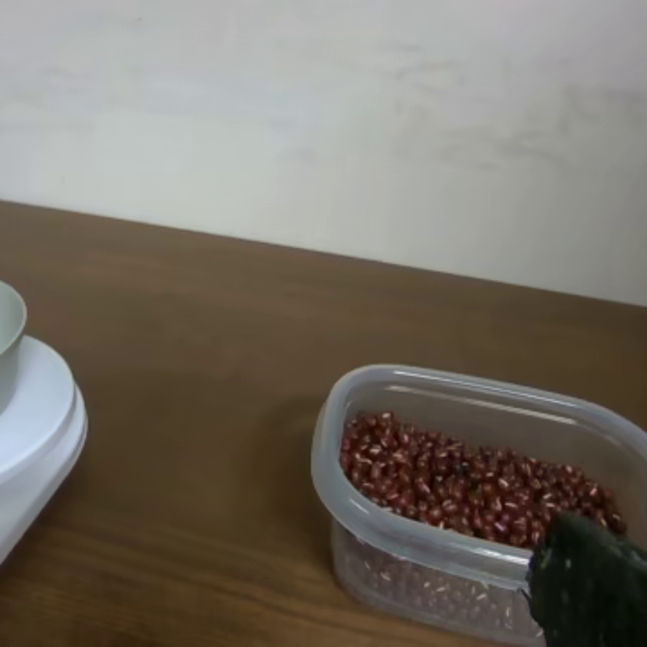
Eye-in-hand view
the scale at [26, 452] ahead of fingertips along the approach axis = 16.0 cm
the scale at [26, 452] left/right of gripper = Left
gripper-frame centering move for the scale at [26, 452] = Left: 11.7 cm, down: 10.4 cm
